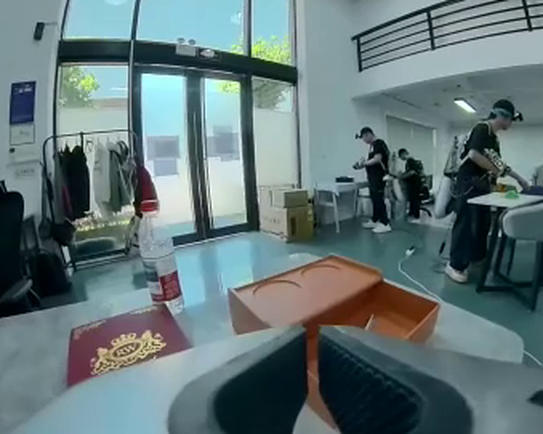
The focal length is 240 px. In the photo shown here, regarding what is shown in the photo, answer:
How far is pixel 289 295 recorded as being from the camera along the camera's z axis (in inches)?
15.19

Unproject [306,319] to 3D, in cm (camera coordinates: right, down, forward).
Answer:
(4.6, 14.3, 31.8)

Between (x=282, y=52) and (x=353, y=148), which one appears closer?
(x=282, y=52)

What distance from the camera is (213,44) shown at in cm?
308.2

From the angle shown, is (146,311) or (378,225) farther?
(378,225)

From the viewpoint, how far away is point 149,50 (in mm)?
2654

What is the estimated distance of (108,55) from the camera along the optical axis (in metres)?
2.412

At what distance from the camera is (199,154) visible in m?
3.292

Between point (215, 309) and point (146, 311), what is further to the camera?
point (215, 309)

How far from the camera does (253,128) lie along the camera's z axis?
3.665m

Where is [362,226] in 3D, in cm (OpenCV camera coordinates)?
(148.7, 16.4, 376.7)

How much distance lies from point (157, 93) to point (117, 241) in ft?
6.390

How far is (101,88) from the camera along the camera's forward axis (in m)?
2.509

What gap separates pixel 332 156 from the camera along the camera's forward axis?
418.9cm

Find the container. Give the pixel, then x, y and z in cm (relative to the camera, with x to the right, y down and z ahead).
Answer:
[349,290], at (12.8, 12.4, 37.8)

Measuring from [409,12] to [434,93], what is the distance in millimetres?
1833

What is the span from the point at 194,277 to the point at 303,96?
3275 millimetres

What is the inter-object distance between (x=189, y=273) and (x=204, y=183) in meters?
1.391
